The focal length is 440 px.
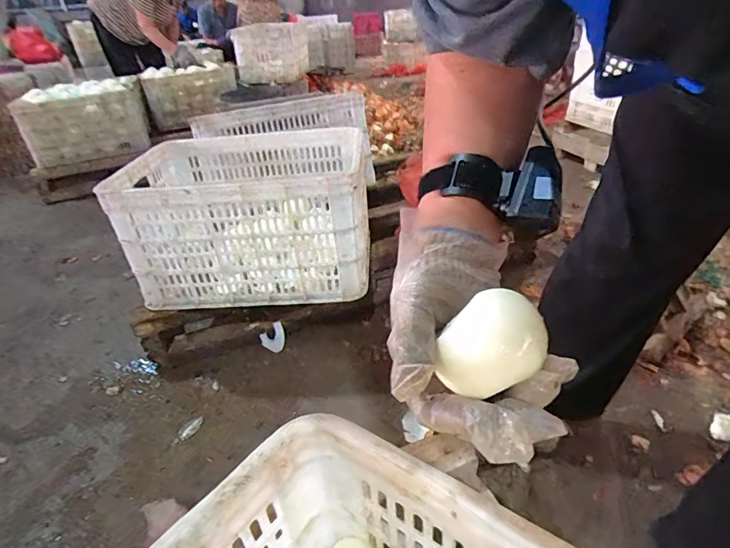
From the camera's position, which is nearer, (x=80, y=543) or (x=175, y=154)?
(x=80, y=543)

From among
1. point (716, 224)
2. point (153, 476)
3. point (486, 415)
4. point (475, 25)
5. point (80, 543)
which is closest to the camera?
point (486, 415)

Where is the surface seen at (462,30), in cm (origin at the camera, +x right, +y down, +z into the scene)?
(7.1, -17.7, 32.1)

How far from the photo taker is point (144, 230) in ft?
2.941

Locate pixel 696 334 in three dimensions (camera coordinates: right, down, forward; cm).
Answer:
(74.9, 13.7, 99.4)

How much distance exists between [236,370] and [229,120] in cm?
66.0

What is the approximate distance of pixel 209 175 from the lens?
1.115 m

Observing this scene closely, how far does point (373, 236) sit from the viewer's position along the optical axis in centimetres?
126.4

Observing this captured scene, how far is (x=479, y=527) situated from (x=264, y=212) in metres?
0.684

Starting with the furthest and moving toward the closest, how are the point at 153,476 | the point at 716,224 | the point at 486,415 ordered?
the point at 153,476, the point at 716,224, the point at 486,415

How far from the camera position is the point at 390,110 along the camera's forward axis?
8.600 feet

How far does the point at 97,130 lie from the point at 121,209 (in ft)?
4.141

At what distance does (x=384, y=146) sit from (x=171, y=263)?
146.3 centimetres

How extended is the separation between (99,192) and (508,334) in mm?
858

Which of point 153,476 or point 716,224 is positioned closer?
point 716,224

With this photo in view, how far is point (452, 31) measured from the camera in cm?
33.0

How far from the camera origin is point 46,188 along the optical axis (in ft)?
7.170

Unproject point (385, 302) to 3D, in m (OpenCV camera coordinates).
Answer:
(0.054, 0.077, 1.174)

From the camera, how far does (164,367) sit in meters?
1.035

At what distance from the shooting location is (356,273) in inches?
36.45

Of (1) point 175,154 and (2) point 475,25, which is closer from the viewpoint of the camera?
(2) point 475,25

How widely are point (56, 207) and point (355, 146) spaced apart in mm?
1877

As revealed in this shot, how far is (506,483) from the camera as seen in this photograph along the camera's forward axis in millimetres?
747
